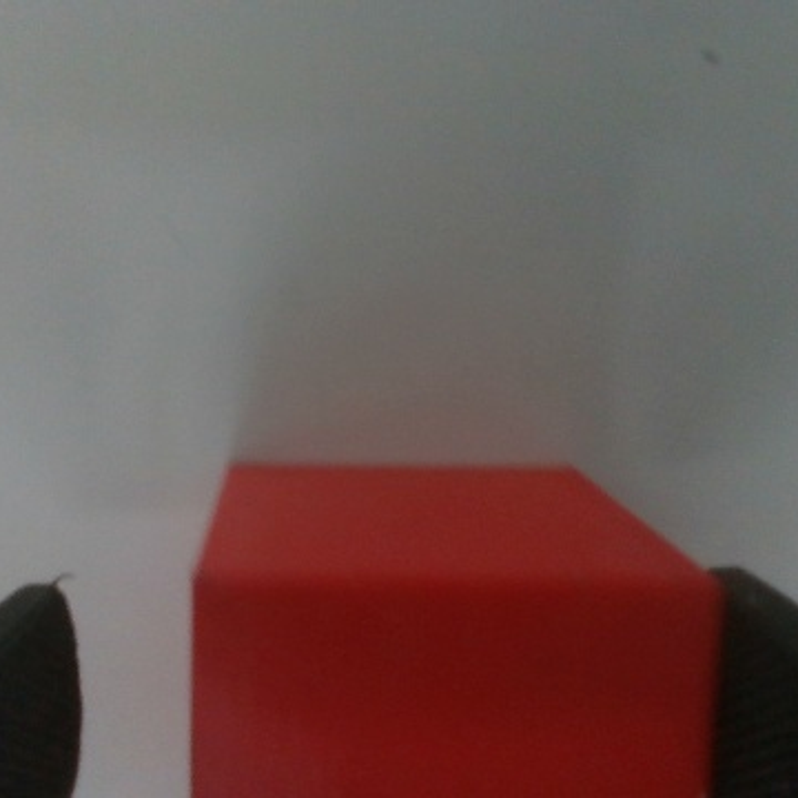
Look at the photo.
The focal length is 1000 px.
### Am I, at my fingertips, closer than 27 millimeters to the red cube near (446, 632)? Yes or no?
yes

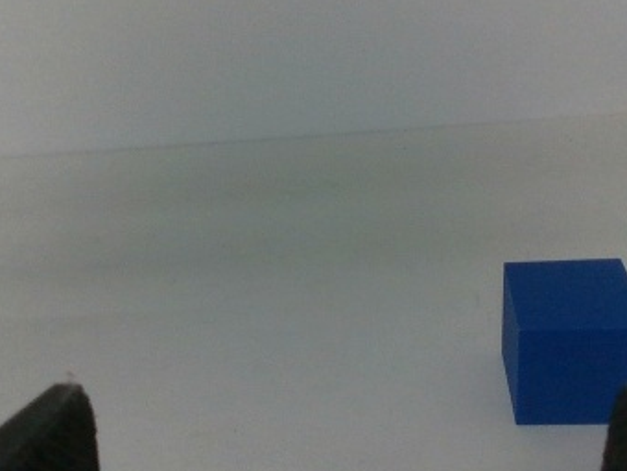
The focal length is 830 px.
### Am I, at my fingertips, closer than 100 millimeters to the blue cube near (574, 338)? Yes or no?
no

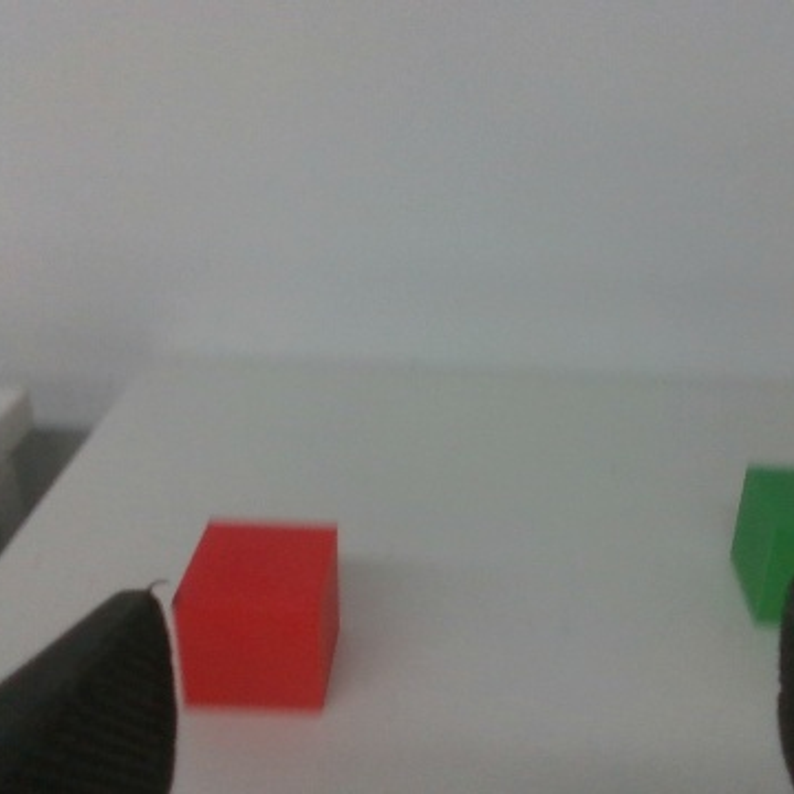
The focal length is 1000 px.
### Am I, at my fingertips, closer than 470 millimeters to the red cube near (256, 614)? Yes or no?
yes

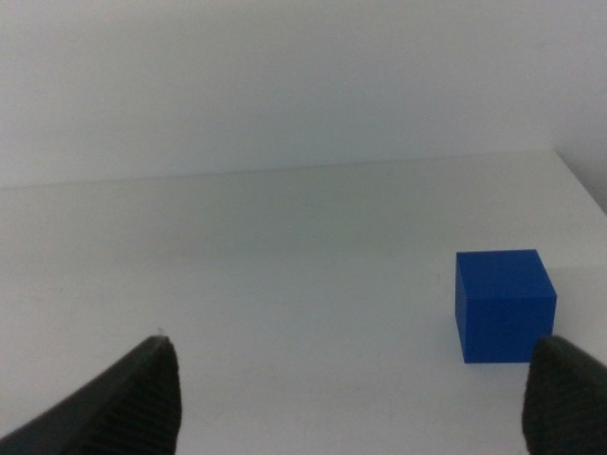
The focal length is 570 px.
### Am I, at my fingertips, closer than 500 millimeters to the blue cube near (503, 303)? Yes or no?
yes

